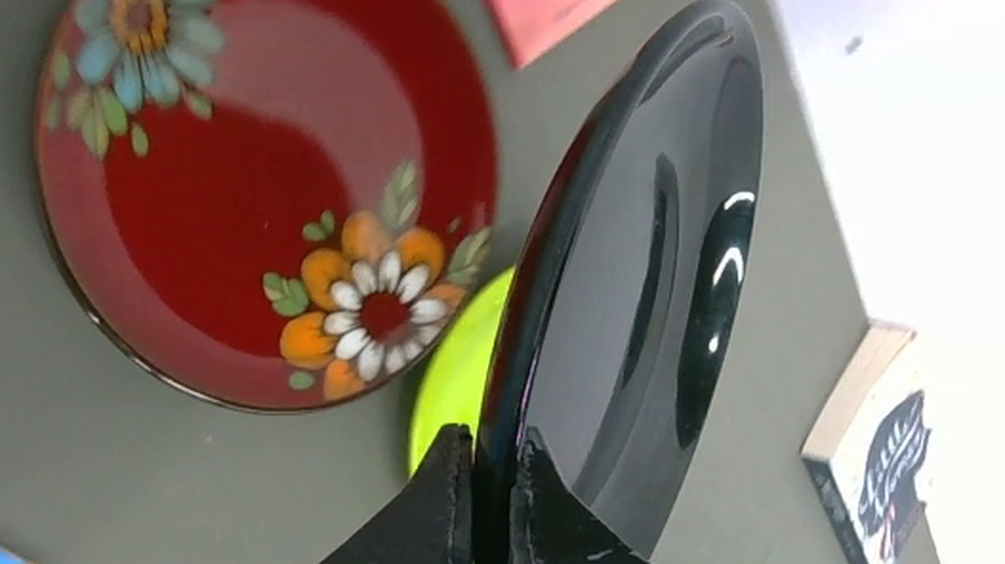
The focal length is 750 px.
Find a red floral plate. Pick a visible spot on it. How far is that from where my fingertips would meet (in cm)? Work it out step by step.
Where the fingertips would meet: pixel (493, 444), depth ≈ 14.9 cm
Red floral plate: pixel (269, 141), depth ≈ 24.0 cm
Forward = object depth − fingertip depth = 24.0 − 14.9 = 9.1 cm
Right of the fingertips ≈ -7.2 cm
Down from the fingertips ≈ -8.6 cm
Straight-line distance = √(forward² + right² + down²) = √(9.1² + (-7.2)² + (-8.6)²) = 14.4 cm
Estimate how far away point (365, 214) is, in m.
0.266
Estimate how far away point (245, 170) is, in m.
0.237
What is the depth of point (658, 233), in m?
0.185
